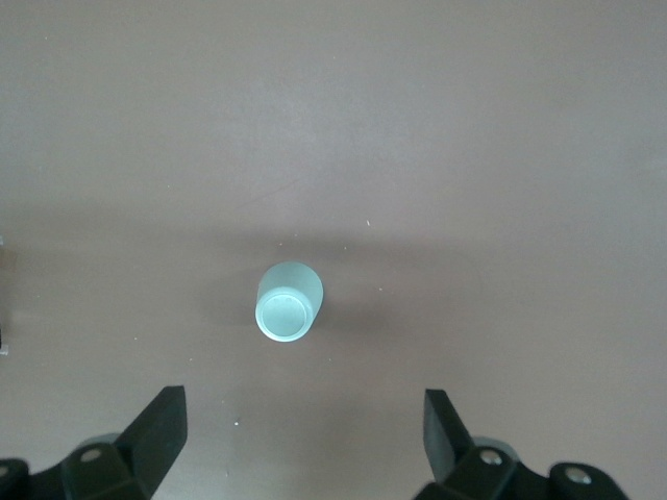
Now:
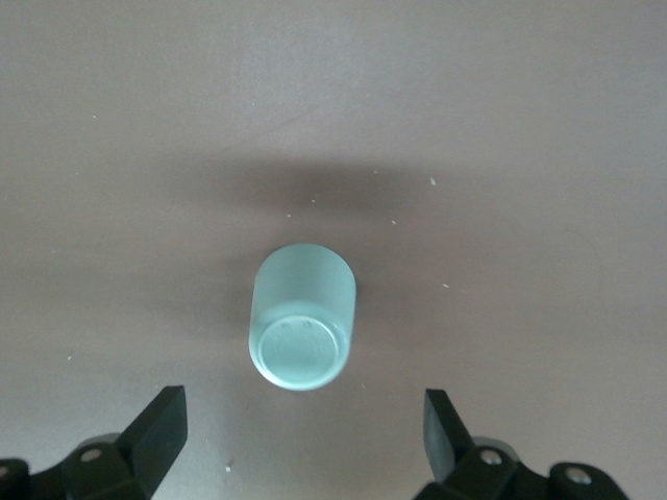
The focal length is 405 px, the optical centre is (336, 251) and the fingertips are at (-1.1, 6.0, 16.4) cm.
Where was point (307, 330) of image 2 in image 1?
[289, 303]
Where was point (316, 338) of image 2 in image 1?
[294, 308]
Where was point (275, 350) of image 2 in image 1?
[270, 315]
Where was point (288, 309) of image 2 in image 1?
[279, 291]
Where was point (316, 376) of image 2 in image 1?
[293, 332]
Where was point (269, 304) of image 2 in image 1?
[267, 289]
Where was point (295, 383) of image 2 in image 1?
[281, 337]
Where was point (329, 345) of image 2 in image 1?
[302, 313]
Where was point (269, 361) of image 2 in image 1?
[266, 322]
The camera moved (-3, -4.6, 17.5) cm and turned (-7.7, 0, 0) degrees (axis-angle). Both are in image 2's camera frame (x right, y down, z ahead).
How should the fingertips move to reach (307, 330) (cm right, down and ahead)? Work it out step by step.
In image 1: (289, 303)
Lens distortion: small
With the camera's turn undone = (289, 303) rotated by (7.7, 0, 0) degrees = (289, 248)
Parallax in y = 248 - 330 = -82 px
Pixels from centre = 248 - 251 = -3 px
Depth = (focal length * move down - pixels from centre * move ahead) / parallax = (405 * (-4.6) - (-3) * 17.5) / (-82) = (-1863 - (-52.5)) / (-82) = -1810.5 / (-82) = 22.1 cm
Right of the camera = (x - centre x) * depth / focal length = (307 - 336) * 22.1 / 405 = -1.6 cm
Down from the camera = (y - centre y) * depth / focal length = (330 - 251) * 22.1 / 405 = 4.3 cm
From the fingertips = (right, down, depth) - fingertips = (-1.6, 4.3, 22.1) - (-1.1, 6.0, 16.4) = (-0.5, -1.7, 5.7) cm
Is that point where the fingertips would close? no
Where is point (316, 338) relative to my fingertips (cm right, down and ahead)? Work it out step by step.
In image 1: (294, 308)
Lens distortion: small
With the camera's turn undone = (294, 308) rotated by (7.7, 0, 0) degrees = (294, 253)
Parallax in y = 253 - 338 = -85 px
Pixels from centre = 253 - 251 = 2 px
Depth = (focal length * move down - pixels from centre * move ahead) / parallax = (405 * (-4.6) - 2 * 17.5) / (-85) = (-1863 - 35) / (-85) = -1898 / (-85) = 22.3 cm
Right of the camera = (x - centre x) * depth / focal length = (316 - 336) * 22.3 / 405 = -1.1 cm
Down from the camera = (y - centre y) * depth / focal length = (338 - 251) * 22.3 / 405 = 4.8 cm
From the fingertips = (right, down, depth) - fingertips = (-1.1, 4.8, 22.3) - (-1.1, 6.0, 16.4) = (0.0, -1.2, 5.9) cm
Is that point where the fingertips would close? no
